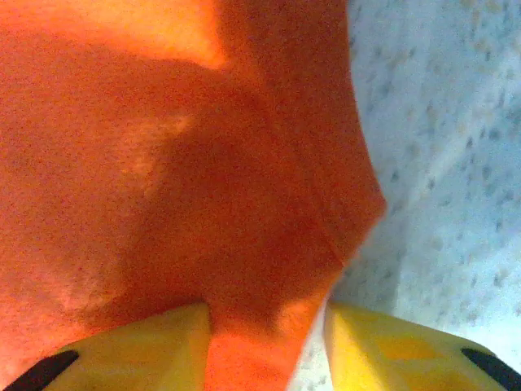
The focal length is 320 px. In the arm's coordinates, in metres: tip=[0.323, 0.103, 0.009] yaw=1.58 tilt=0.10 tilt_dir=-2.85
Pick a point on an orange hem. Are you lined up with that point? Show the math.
Orange hem: at (269, 327)
Spot straight below the gripper: (266, 317)
Offset right in the image ≈ 0.000 m
Offset up in the image ≈ 0.001 m
Image right, in the arm's axes = (cos(yaw), sin(yaw)) = (cos(1.58), sin(1.58)) = (-0.009, 1.000)
Image up, in the arm's axes = (-sin(yaw), cos(yaw)) = (-1.000, -0.009)
Move = offset right · image right + offset up · image up = 0.000 · (-0.009, 1.000) + 0.001 · (-1.000, -0.009) = (-0.001, 0.000) m
Goal = tip + move = (0.323, 0.103) + (-0.001, 0.000) = (0.322, 0.103) m
Distance to move = √((-0.001)² + 0.000²) = 0.001 m
Lined up (within 0.02 m)? 0.001 < 0.02, so yes
